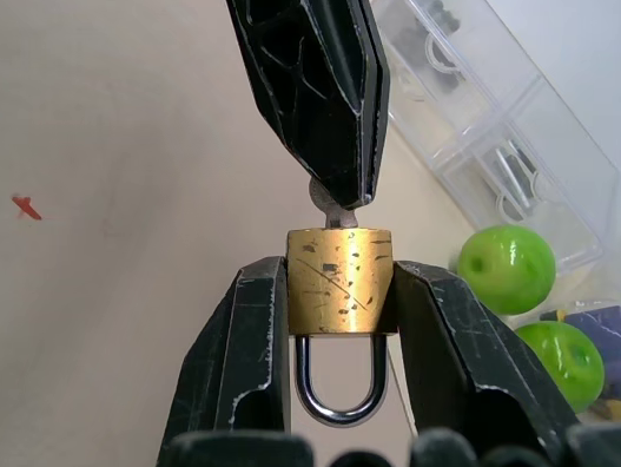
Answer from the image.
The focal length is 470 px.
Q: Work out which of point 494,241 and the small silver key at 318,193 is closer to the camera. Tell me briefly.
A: The small silver key at 318,193 is nearer.
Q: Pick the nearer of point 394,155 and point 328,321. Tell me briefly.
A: Point 328,321 is closer.
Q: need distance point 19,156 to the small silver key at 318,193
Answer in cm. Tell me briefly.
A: They're about 18.2 cm apart.
